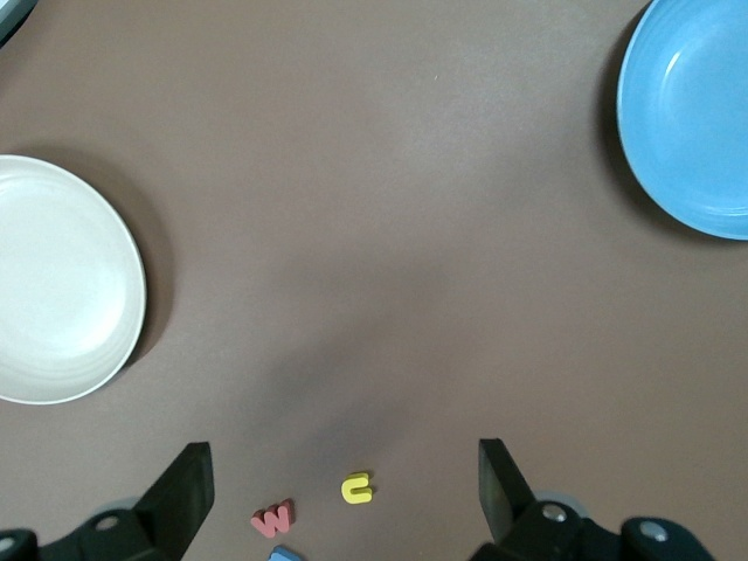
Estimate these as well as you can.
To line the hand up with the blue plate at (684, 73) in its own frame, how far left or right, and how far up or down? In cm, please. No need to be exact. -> right: 23 centimeters; up: 19 centimeters
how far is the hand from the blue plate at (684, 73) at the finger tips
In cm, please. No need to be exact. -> approx. 34 centimeters
